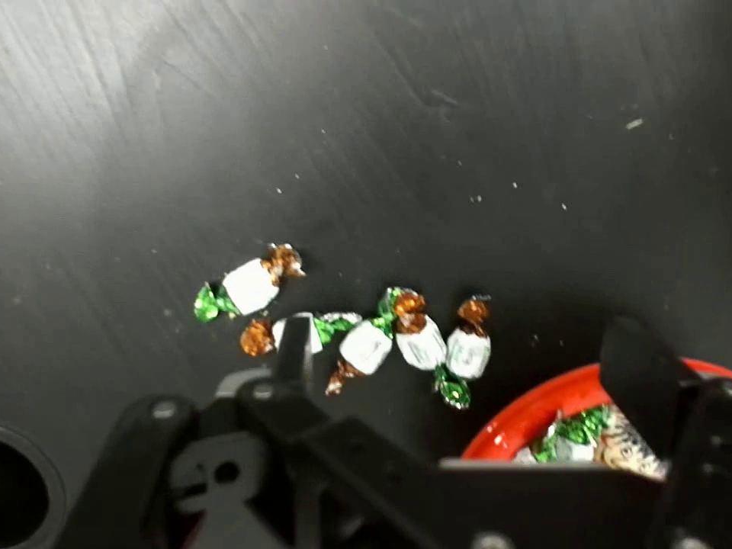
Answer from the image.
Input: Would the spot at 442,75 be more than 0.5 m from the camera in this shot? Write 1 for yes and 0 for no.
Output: 0
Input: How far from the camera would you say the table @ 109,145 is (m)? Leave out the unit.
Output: 0.248
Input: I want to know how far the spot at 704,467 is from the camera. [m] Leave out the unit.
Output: 0.088
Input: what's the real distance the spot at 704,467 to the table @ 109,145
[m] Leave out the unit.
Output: 0.248
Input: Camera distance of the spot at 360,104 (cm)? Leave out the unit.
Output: 25.2
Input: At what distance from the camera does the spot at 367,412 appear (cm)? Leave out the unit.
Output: 29.6
